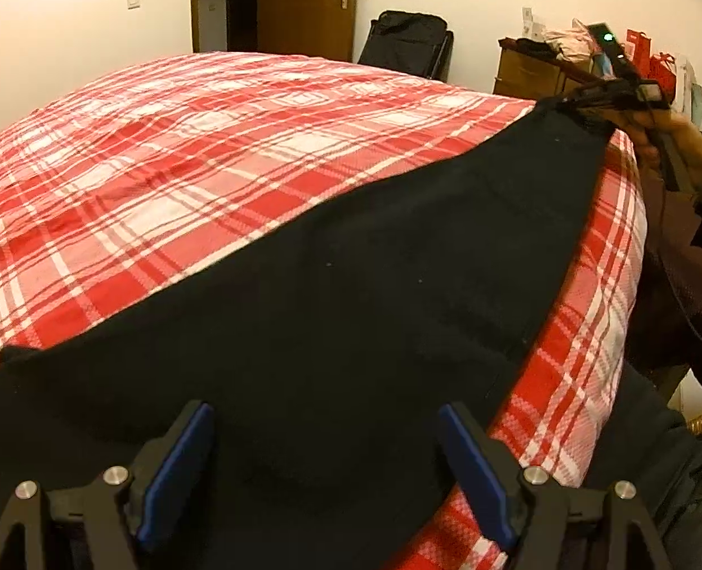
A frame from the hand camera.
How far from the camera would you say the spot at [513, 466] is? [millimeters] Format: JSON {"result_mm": 74}
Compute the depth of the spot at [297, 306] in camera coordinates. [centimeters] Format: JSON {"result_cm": 16.1}
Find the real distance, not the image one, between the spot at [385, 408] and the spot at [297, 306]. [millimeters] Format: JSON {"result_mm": 63}
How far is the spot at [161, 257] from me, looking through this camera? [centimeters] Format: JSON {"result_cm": 19.6}
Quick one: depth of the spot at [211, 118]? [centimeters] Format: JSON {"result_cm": 39.4}
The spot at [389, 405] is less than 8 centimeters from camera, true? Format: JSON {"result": false}
